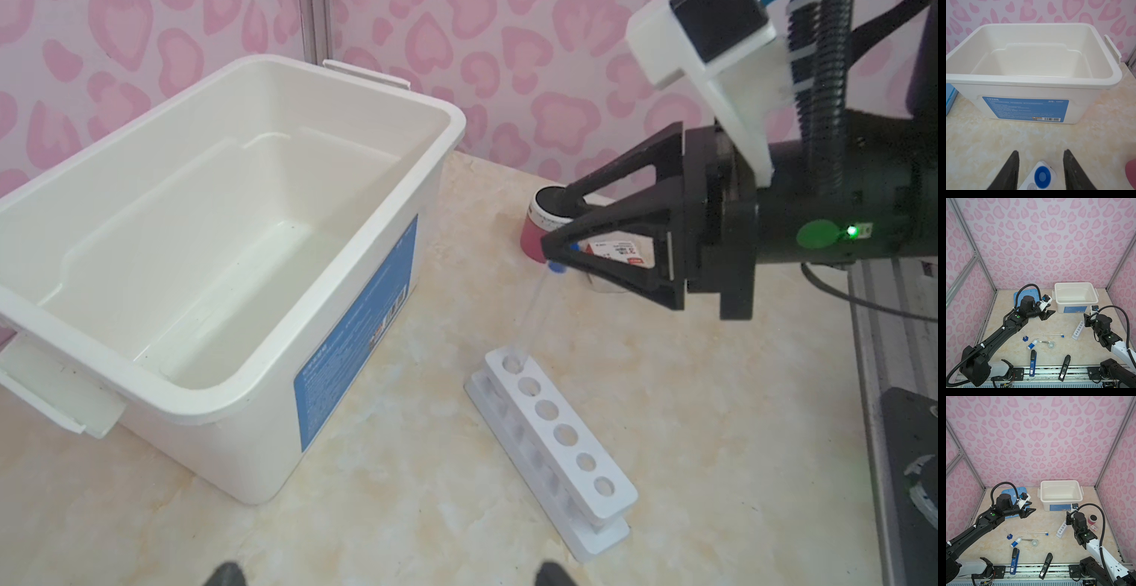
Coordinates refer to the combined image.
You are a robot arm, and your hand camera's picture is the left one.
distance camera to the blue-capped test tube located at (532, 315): 52.4 cm
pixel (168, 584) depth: 30.8 cm
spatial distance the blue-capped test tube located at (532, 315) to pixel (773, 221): 28.0 cm
